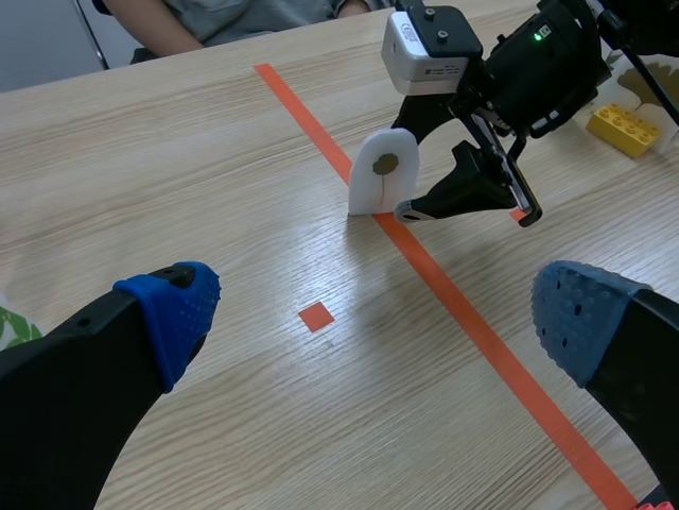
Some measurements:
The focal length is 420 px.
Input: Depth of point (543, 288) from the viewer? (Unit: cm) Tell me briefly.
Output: The distance between the lens and point (543, 288) is 10.6 cm.
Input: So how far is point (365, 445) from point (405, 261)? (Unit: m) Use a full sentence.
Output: Taking depth into account, point (365, 445) and point (405, 261) are 0.146 m apart.
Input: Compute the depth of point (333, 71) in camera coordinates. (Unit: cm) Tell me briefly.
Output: In camera coordinates, point (333, 71) has a depth of 48.4 cm.
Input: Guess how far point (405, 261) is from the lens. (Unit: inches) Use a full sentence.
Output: The estimated depth of point (405, 261) from the camera is 13.5 in.
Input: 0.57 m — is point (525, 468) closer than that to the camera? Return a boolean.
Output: True
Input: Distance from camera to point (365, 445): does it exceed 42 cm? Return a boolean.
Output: False
